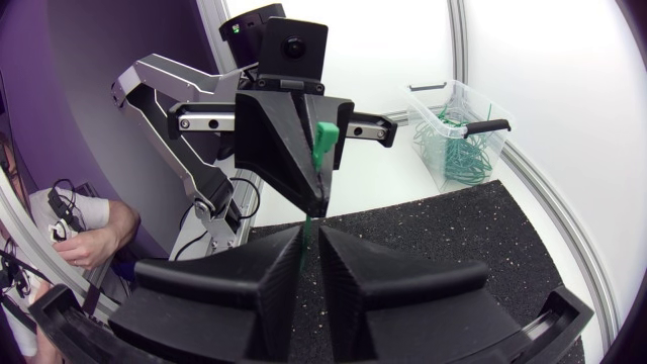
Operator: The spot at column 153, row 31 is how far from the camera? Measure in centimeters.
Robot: 104.5
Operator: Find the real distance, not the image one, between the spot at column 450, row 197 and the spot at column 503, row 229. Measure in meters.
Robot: 0.140
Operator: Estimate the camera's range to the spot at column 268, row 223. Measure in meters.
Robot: 0.497
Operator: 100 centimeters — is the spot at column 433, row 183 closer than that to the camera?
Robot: yes
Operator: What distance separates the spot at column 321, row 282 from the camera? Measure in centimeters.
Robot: 35.1
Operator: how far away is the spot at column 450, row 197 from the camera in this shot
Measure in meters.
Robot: 0.421
